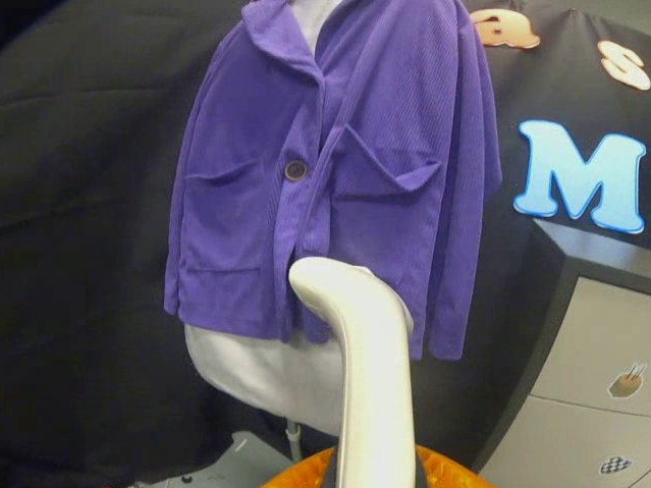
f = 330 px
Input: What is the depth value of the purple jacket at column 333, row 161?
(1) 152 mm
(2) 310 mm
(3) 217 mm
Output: 2
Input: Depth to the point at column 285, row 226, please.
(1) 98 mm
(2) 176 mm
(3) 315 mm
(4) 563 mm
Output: 3
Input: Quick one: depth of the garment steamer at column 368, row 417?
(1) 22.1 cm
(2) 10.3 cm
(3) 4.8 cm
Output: 2
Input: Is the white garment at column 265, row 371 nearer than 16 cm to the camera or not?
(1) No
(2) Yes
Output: 1
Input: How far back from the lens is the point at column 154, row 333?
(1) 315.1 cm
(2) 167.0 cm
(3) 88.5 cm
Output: 3
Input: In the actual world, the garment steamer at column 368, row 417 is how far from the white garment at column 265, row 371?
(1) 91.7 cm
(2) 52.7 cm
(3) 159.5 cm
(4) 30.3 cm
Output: 4
